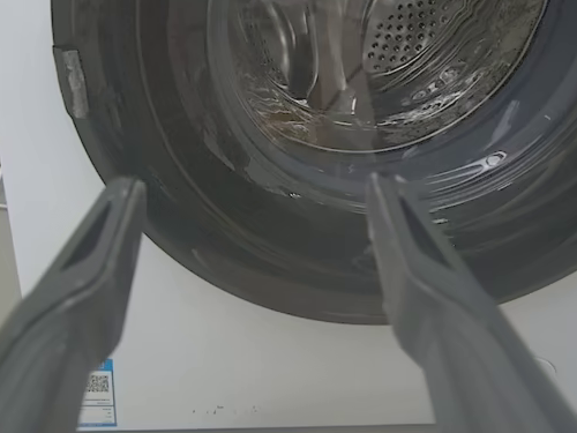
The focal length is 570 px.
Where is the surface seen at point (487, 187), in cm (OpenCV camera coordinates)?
(16.8, -2.5, 48.4)

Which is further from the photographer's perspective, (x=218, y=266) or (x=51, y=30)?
(x=218, y=266)

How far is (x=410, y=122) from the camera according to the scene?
1.648 ft

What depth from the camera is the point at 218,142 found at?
0.441m

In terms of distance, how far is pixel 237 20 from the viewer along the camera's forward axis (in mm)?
409

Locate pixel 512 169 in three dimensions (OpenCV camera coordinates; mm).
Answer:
(187, -40, 477)

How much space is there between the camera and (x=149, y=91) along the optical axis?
0.385m

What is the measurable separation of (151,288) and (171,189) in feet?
0.411

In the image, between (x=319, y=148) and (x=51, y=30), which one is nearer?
(x=51, y=30)

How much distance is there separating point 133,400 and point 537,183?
1.465 ft

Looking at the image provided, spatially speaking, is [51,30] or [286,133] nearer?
[51,30]

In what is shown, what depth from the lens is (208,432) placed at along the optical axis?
676 mm

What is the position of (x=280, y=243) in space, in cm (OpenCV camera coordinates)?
(-0.6, 2.1, 48.1)

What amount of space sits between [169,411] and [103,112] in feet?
1.209

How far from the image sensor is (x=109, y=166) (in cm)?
40.1

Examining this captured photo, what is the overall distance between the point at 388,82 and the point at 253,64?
120mm

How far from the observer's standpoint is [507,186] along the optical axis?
0.479 meters

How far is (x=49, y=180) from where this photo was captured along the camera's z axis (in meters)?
0.438

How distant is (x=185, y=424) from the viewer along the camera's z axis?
637 millimetres

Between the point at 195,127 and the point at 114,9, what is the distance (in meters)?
0.107

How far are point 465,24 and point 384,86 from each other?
8.1 centimetres
